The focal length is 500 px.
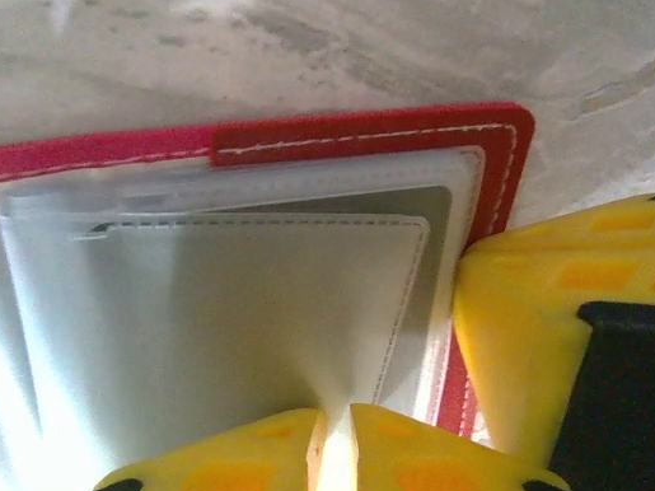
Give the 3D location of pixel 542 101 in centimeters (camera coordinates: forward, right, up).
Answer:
(9.3, 4.0, 2.7)

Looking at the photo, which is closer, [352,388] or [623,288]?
[623,288]

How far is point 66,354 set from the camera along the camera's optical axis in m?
0.070

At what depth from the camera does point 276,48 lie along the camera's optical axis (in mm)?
67

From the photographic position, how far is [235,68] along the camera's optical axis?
6.6cm

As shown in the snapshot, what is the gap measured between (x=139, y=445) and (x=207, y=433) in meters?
0.011

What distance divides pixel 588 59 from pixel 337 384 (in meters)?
0.077

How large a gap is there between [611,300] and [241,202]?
0.051 m

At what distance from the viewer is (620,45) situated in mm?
95

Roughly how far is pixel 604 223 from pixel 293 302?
5.7 cm

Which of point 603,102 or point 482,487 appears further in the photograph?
point 603,102

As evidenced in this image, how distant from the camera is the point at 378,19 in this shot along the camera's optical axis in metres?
0.072

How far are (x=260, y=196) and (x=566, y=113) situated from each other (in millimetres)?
66

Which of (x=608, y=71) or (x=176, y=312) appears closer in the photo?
(x=176, y=312)

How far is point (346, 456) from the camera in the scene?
0.333 feet

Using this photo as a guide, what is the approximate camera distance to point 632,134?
0.359ft

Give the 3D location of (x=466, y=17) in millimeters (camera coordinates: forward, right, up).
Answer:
(78, 22, 36)

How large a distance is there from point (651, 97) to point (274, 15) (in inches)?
3.44

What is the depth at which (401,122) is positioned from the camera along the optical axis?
0.079 m

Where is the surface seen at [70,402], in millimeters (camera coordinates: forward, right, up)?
(74, -39, -24)

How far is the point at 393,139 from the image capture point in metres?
0.079
